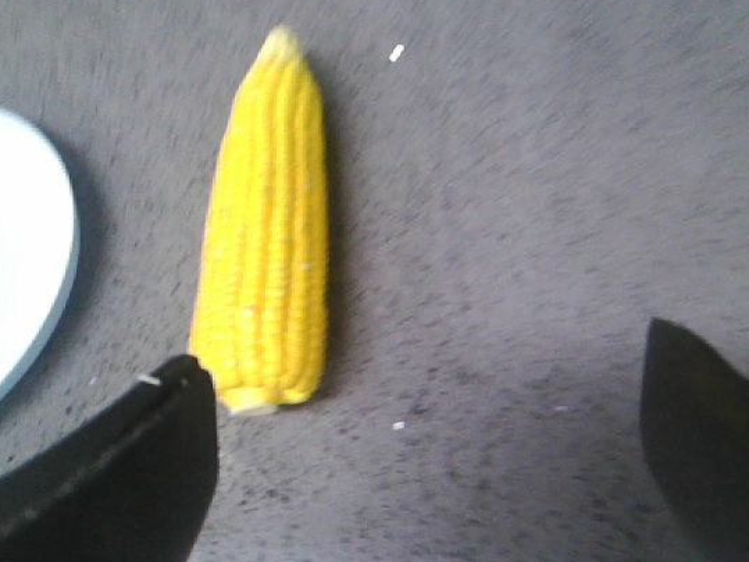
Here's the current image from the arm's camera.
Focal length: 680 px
**Question:** To fix the centring error on the plate seen at (27, 201), should the camera be rotated left or right?
**Answer:** Left

**Question:** In a 1x2 grid whose cells are indexed by increasing x, which cell contains the corn, column 1 or column 0?
**Answer:** Column 0

**Question:** If a marble started at the corn and rolled straight toward the right edge of the photo, would it cross the photo's centre line?
**Answer:** Yes

**Question:** A puck slides from the plate seen at (27, 201) horizontally toward the right border of the image. Will it go over the image's central vertical line?
**Answer:** Yes

